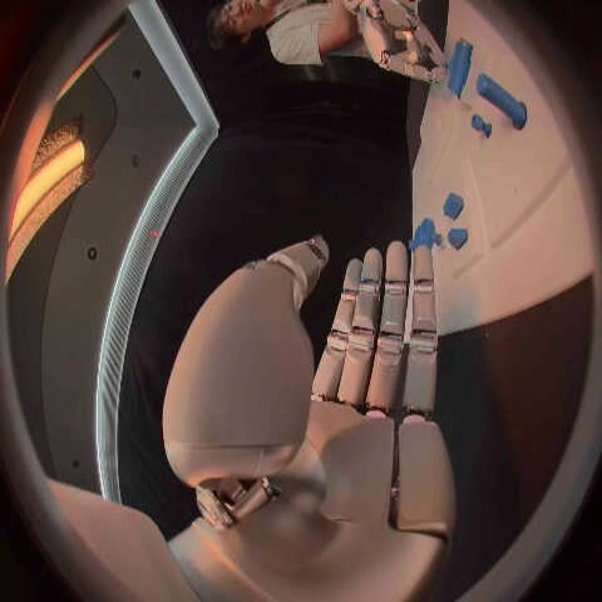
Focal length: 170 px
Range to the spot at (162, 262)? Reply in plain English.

Roughly 108.3 centimetres from the viewpoint.

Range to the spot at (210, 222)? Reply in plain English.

Roughly 100.8 centimetres from the viewpoint.

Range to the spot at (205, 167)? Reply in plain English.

Roughly 119.5 centimetres from the viewpoint.

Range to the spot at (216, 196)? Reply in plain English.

Roughly 105.0 centimetres from the viewpoint.

